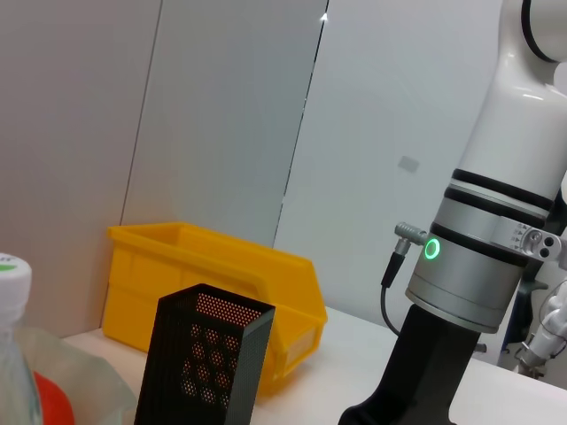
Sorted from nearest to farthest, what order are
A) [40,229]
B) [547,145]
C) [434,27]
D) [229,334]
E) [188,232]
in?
[547,145]
[229,334]
[40,229]
[188,232]
[434,27]

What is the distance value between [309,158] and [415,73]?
0.221 m

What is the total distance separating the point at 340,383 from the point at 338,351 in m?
0.101

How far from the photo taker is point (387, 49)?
895 millimetres

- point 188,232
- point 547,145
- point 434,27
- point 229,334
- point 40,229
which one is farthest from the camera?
point 434,27

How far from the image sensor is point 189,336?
15.72 inches

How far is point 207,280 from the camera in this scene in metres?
0.529

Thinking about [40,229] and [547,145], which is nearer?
[547,145]

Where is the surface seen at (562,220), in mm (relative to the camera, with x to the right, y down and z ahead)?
(1272, 25, 2439)

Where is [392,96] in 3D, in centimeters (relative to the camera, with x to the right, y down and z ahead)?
(18.9, -19.5, 89.5)

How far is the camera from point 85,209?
54.6cm

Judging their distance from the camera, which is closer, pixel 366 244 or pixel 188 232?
pixel 188 232

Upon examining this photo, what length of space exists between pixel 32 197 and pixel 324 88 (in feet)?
1.891

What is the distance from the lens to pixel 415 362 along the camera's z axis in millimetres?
342

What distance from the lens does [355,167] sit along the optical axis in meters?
0.920

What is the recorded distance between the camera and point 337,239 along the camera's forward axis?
93.5 cm

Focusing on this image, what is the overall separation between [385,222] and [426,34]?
311mm

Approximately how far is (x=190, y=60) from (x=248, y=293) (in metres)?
0.294

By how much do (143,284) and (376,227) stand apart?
1.537ft

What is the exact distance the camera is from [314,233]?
949 millimetres

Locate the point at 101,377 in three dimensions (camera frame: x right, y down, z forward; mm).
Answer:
(-128, 119, 396)

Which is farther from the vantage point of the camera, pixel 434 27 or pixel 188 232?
pixel 434 27

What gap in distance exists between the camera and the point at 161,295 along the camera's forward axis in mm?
553
